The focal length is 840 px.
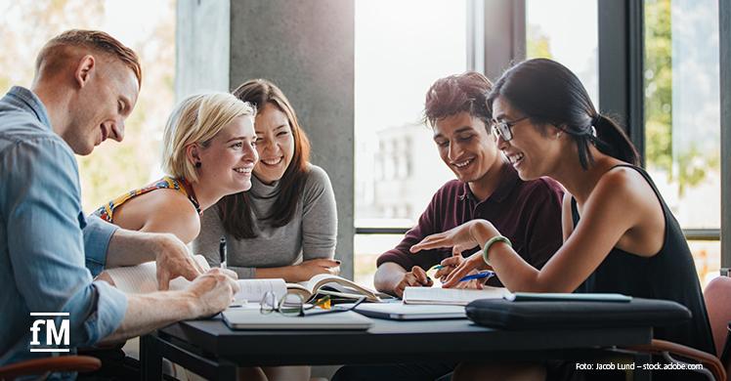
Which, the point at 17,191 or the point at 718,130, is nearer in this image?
the point at 17,191

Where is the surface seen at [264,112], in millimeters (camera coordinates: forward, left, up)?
(3322, 402, 309)

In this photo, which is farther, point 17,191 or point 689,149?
point 689,149

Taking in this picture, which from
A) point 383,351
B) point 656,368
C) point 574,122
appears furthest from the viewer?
point 574,122

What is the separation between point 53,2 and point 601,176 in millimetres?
3238

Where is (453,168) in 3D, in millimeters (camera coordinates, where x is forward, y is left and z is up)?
(2877, -304, 76)

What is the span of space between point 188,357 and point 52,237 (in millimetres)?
333

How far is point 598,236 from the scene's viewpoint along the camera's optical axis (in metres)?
2.08

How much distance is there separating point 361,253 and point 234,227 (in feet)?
4.75

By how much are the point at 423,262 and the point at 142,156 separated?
2.13 meters

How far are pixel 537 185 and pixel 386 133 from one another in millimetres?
2078

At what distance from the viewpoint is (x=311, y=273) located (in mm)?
3260

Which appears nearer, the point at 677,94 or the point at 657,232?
the point at 657,232

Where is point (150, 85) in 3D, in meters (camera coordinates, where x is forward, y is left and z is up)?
(4.58, 1.18, 0.58)

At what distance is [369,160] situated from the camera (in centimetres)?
473

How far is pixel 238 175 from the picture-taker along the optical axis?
2.85 metres

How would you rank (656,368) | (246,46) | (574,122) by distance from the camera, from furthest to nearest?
1. (246,46)
2. (574,122)
3. (656,368)

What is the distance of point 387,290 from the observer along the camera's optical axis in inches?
107

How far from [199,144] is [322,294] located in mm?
870

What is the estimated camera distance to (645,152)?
14.6 ft

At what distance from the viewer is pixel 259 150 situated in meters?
3.29

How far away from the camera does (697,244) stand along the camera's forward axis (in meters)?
4.35

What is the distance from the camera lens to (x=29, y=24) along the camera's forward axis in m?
4.30
